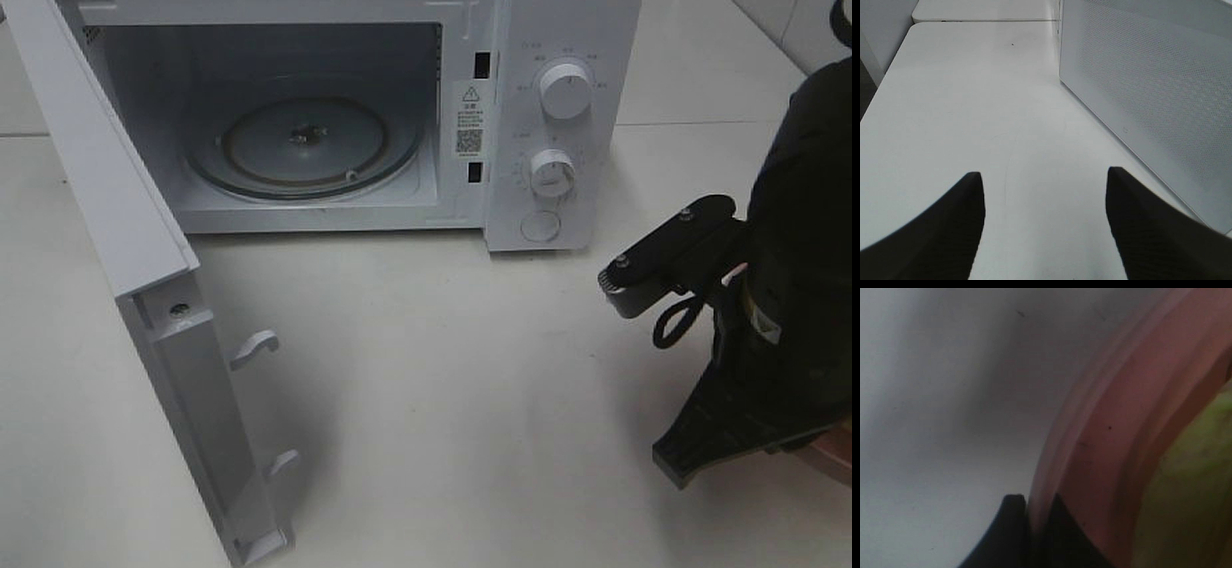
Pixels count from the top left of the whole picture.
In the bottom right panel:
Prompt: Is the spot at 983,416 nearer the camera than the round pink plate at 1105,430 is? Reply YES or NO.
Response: NO

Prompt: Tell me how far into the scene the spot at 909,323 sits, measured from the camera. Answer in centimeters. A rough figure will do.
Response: 17 cm

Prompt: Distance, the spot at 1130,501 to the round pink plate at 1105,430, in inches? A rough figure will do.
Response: 1 in

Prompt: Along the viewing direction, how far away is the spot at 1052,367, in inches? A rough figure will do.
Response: 8 in

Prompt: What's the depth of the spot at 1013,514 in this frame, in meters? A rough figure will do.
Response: 0.10 m

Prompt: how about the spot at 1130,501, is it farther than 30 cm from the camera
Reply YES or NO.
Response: NO

